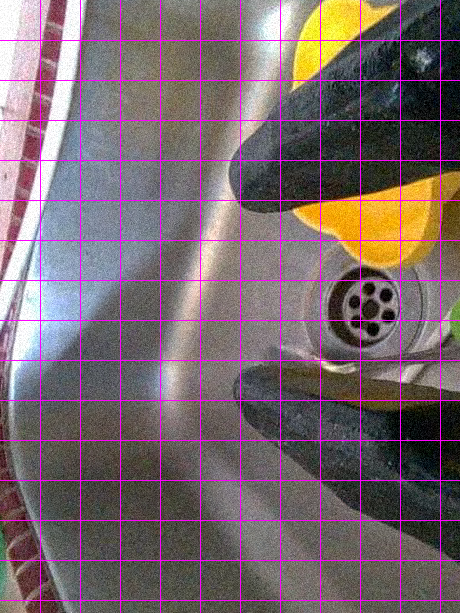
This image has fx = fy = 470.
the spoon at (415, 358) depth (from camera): 27 centimetres.
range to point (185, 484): 35 centimetres.
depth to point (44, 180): 28 centimetres.
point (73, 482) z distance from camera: 32 centimetres.
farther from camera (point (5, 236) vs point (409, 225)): Point (5, 236).
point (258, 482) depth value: 33 centimetres.
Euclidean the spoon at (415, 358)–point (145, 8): 26 centimetres.
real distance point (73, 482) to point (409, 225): 27 centimetres.
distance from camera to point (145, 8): 28 centimetres.
